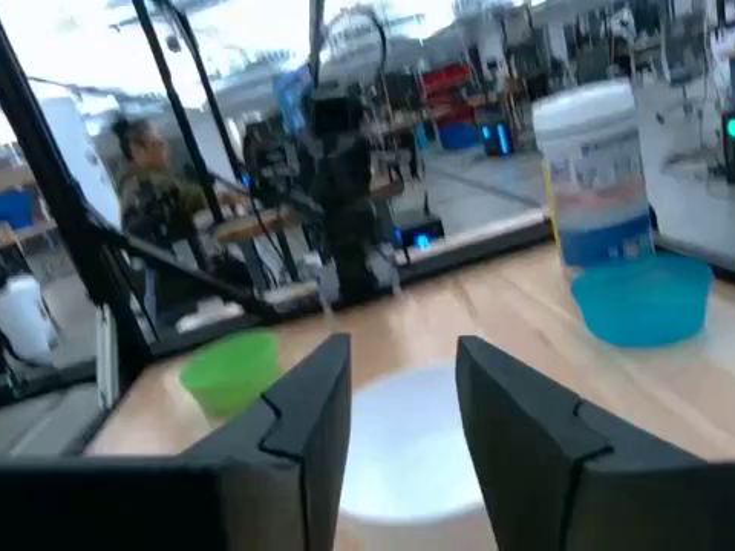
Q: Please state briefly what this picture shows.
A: The picture shows a robotic gripper above a wooden table that holds a white dish, a green bowl, a blue bowl and a white-lidded container, with a busy workspace behind it.
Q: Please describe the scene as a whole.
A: Two dark gripper fingers extend over a light wooden table on which a white dish, a green bowl, a blue bowl and a tall container with a white lid are placed. A dark frame and other dark equipment stand at the edge of the table. Beyond it is a blurred, brightly lit workspace with desks, equipment and a person at the left.
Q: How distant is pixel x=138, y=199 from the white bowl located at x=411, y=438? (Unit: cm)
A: About 187 centimetres
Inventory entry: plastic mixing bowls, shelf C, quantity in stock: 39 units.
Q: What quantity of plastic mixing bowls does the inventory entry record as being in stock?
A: 39 units
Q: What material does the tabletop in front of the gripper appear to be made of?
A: Light-coloured wood
